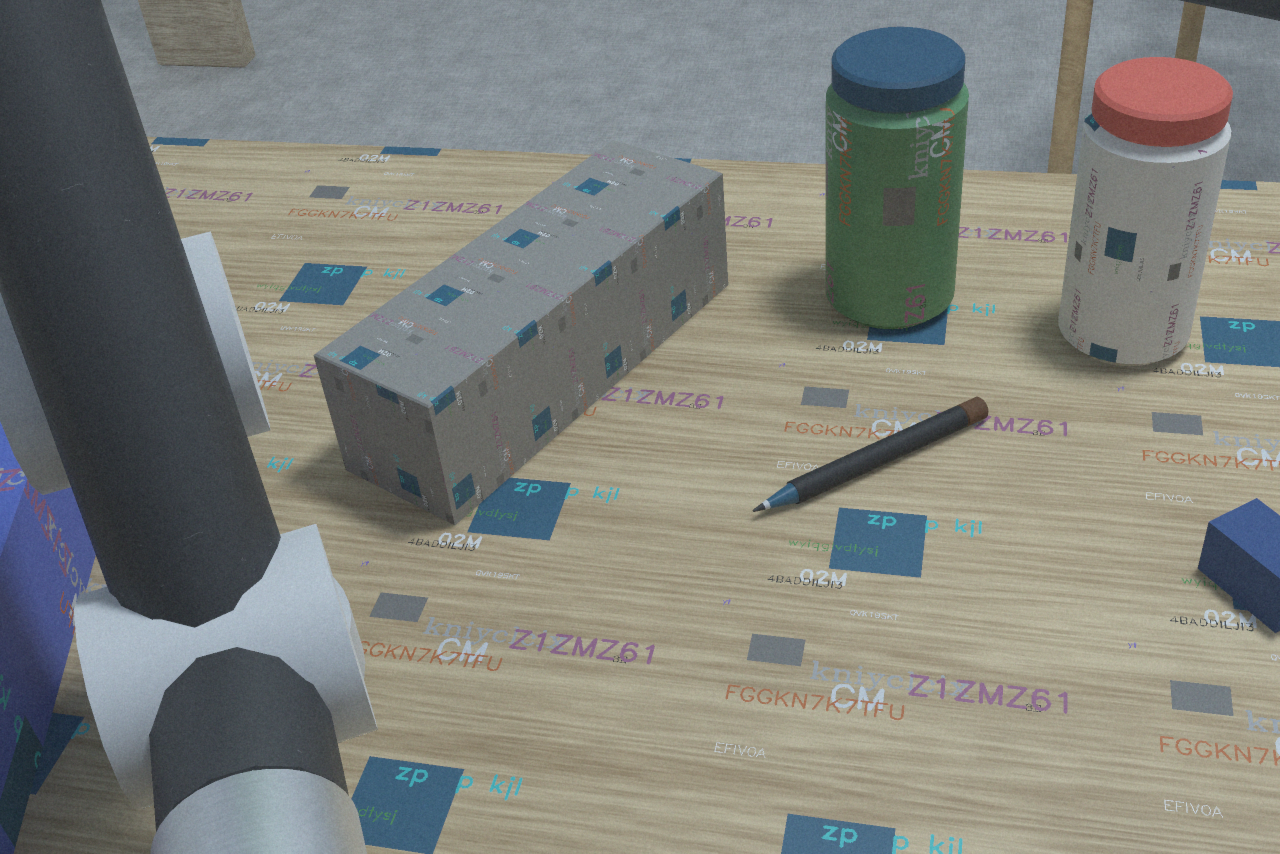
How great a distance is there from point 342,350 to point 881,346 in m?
0.260

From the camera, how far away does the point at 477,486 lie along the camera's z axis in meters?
0.640

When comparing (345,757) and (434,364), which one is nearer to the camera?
(345,757)

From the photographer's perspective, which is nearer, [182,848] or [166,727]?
[182,848]

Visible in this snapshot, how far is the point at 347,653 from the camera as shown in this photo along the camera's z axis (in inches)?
16.70

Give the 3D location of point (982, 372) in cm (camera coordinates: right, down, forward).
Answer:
(16.2, -2.6, 68.9)

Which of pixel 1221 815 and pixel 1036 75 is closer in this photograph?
pixel 1221 815

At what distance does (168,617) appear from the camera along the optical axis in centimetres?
41.9

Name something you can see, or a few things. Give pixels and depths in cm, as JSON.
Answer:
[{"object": "box", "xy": [525, 327], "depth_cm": 63.0}]

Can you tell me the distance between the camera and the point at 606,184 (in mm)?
716

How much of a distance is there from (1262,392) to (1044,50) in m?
1.840

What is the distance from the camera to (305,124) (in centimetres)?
237.2

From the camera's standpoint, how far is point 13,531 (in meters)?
0.557

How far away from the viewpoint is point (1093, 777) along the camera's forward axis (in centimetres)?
51.3

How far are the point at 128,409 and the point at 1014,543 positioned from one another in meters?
0.361

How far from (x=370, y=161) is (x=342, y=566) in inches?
13.84

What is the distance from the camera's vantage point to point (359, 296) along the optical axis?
0.781m

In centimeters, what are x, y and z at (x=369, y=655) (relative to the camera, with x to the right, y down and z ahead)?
(-10.9, 9.2, 58.4)
